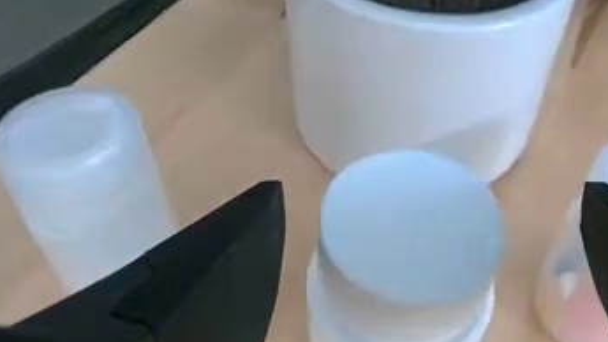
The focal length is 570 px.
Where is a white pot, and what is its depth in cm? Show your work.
Pixel: (415, 80)
Edge pixels: (287, 23), (561, 41)
Size in pixels = √((561 − 287)² + (41 − 23)²) = 275 px
Real size ≈ 8.5 cm
Depth = focal length × real size ÷ size in pixels = 570 × 8.5 ÷ 275 = 17.6 cm
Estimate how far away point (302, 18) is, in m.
0.171
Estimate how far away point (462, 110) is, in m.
0.169
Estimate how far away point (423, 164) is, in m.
0.117
